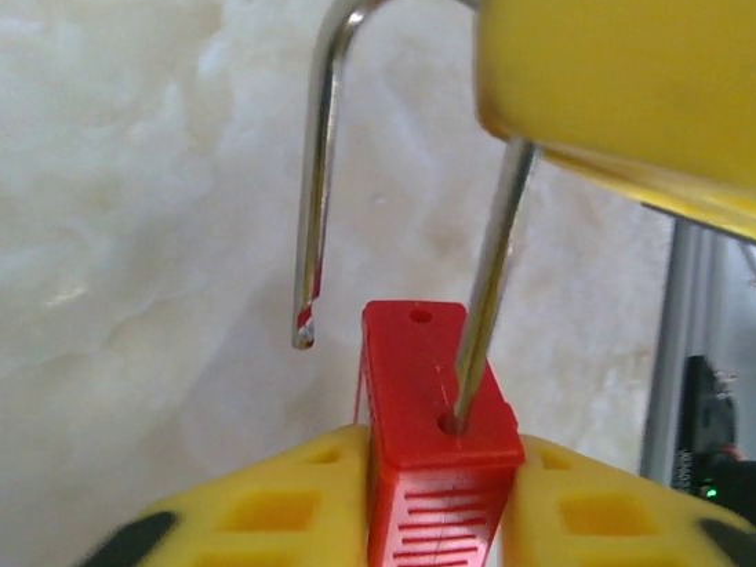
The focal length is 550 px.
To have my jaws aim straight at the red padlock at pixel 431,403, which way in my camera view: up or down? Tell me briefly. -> I'd say up.
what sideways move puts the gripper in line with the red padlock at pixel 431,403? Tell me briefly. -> About 0.1cm left.
